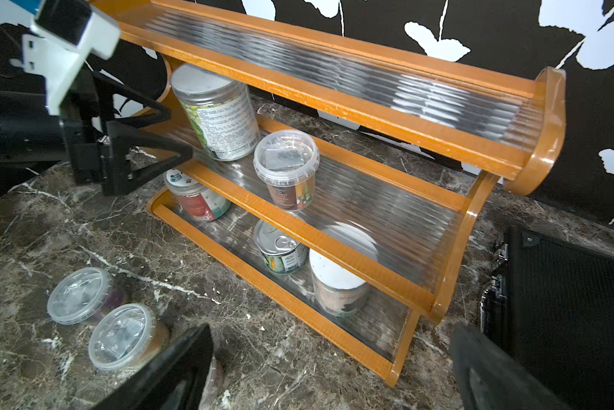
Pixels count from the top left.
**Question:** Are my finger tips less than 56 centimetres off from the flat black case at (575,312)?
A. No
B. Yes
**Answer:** B.

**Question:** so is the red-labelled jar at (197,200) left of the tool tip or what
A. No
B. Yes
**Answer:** B.

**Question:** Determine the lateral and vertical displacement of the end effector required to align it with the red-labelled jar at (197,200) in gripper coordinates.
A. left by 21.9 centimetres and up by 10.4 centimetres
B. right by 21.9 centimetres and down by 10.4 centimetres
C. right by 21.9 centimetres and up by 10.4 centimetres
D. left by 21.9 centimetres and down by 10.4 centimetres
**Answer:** D.

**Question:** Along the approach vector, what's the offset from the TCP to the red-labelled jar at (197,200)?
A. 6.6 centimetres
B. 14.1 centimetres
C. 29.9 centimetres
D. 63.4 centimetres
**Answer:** C.

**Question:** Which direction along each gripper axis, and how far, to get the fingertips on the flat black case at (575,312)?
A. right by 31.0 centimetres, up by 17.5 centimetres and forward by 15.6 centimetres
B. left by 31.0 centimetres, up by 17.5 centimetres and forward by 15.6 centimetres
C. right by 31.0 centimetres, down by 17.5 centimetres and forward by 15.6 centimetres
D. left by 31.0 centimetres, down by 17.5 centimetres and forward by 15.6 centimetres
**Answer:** C.

